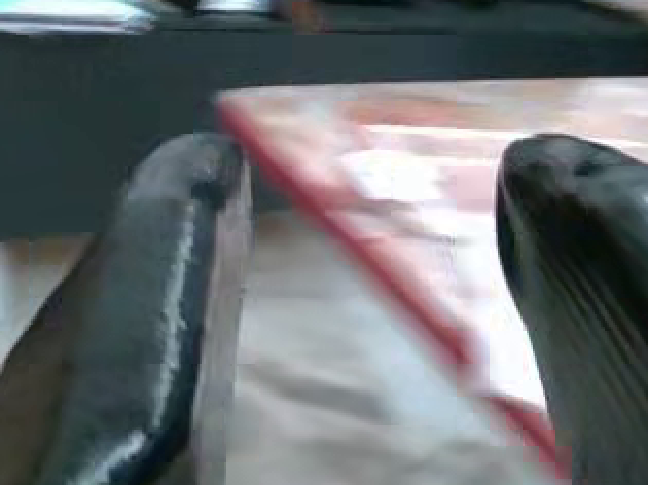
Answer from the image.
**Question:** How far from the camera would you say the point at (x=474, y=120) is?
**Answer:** 529 mm.

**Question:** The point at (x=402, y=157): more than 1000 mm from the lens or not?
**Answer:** No.

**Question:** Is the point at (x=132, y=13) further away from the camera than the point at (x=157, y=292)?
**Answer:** Yes.

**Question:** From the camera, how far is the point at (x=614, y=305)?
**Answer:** 71 mm.

